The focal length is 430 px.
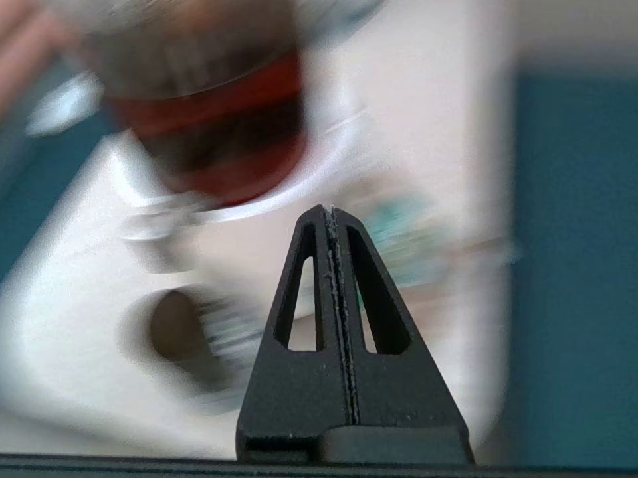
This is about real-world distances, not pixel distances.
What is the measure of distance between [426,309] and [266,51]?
33.0 centimetres

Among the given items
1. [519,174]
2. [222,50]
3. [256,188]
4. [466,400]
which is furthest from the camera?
[519,174]

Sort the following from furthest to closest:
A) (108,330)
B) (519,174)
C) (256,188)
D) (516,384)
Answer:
(519,174)
(516,384)
(108,330)
(256,188)

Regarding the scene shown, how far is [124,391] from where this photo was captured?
50.0 centimetres

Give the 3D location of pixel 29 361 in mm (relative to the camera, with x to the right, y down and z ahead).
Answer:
(-388, 164, 536)

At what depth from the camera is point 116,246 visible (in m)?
0.636

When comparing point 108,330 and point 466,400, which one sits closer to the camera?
point 466,400

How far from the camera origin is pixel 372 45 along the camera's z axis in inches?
33.94

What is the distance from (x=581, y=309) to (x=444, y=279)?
1.236ft

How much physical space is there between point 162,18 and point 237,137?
92 mm

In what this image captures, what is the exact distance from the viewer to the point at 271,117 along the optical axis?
31.4 centimetres

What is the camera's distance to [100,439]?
0.470 metres

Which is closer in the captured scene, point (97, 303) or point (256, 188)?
point (256, 188)

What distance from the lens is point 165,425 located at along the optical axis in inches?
18.60

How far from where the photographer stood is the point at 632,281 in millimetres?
771

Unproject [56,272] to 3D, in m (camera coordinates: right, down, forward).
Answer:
(-0.402, 0.051, 0.617)

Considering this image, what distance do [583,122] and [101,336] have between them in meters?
1.074

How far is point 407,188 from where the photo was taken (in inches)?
25.29

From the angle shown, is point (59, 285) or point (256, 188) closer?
point (256, 188)

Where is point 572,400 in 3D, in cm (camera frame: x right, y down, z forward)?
(38.2, 24.5, 66.2)

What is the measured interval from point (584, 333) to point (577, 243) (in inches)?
7.12

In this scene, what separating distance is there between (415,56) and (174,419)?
2.436 feet

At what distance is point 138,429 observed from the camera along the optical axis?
0.471m
